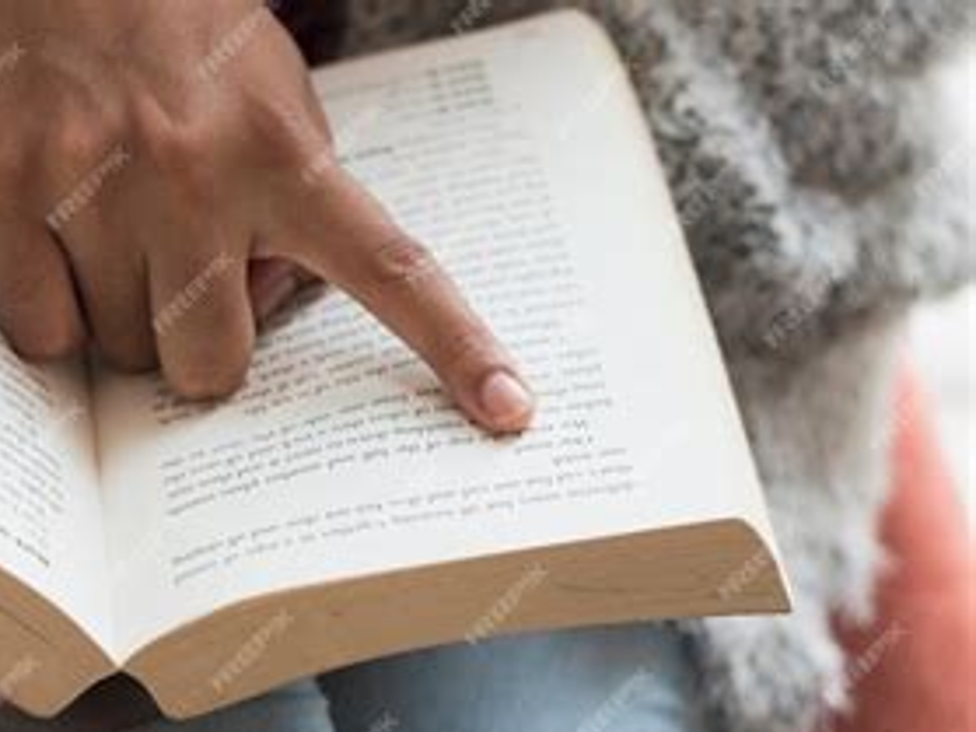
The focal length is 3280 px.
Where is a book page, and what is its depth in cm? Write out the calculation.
Location: (386, 422)
Edges: (127, 639), (652, 169)
Span in pixels = √((652 − 127)² + (639 − 169)²) = 705 px
Actual span ≈ 14.8 cm
Depth = focal length × actual span / span in pixels = 3280 × 14.8 / 705 = 68.9 cm
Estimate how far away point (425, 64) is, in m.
0.756
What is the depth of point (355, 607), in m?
0.659
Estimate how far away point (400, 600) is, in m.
0.660
